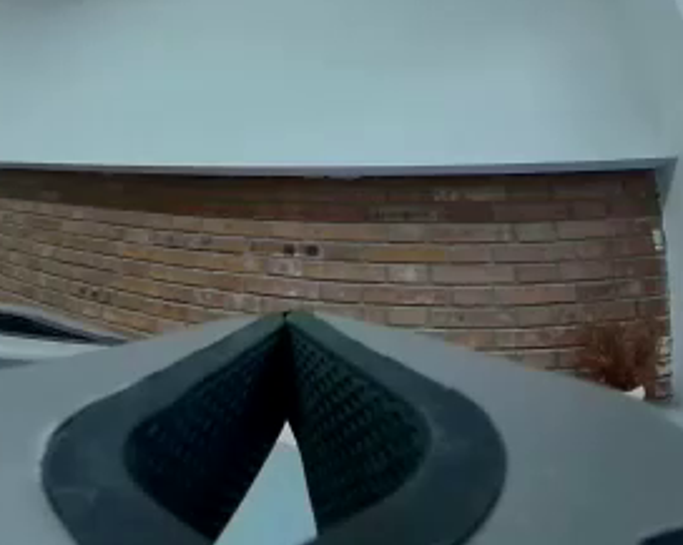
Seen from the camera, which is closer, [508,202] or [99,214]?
[508,202]

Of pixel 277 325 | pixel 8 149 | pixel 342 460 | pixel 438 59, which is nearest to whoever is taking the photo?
pixel 342 460

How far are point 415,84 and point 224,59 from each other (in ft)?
2.199

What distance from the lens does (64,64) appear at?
4.074 ft

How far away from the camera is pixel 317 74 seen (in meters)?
1.061

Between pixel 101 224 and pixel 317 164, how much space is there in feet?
2.962

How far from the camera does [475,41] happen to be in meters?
0.990

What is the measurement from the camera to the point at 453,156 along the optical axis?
3.252 ft

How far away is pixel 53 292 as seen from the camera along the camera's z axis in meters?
1.315

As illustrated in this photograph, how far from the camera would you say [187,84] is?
113.3 centimetres

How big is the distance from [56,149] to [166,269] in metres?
0.696

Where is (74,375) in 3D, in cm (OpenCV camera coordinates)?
(-5.1, 2.4, 6.7)

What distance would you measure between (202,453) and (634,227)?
51.98 inches

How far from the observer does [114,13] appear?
1.218 meters

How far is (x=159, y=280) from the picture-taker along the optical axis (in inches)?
49.24

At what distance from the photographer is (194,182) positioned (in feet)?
4.098

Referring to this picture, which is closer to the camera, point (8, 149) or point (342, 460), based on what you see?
point (342, 460)

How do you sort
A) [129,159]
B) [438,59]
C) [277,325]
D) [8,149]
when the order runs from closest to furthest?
[277,325]
[438,59]
[129,159]
[8,149]

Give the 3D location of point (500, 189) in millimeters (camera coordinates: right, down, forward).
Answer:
(481, -224, 1100)

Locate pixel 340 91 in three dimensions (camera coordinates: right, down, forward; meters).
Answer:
(0.006, -0.533, 1.048)

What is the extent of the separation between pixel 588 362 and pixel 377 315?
614 mm

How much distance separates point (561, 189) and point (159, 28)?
157.4 centimetres

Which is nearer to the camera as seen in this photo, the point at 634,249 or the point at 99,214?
the point at 634,249
